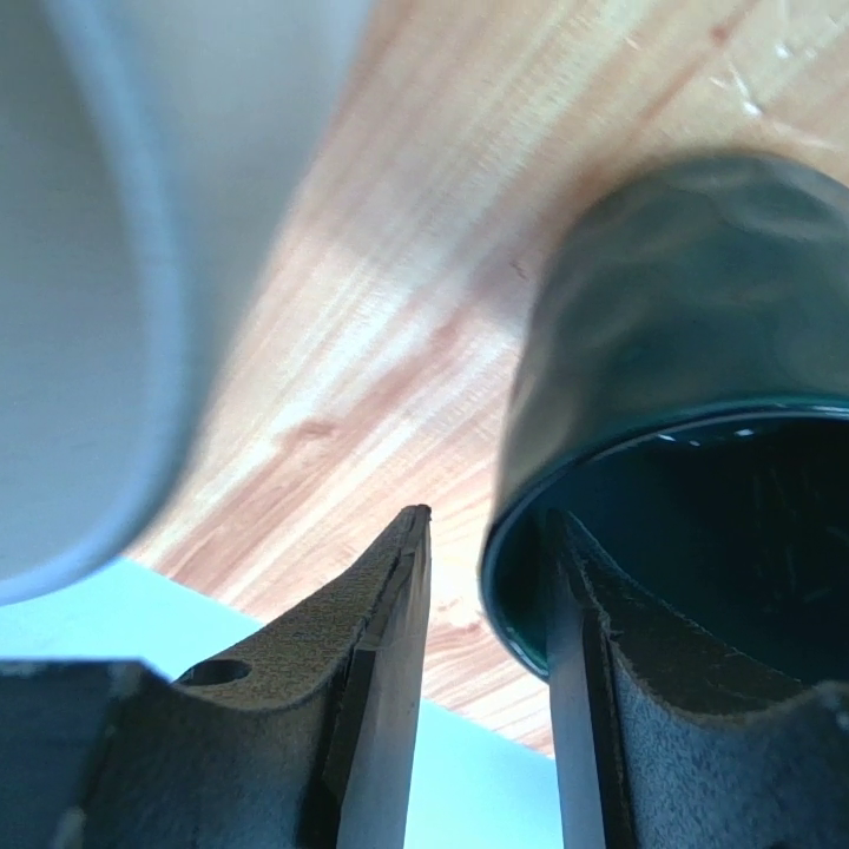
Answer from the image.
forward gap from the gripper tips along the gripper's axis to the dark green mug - 22 mm.
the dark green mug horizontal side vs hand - Right.
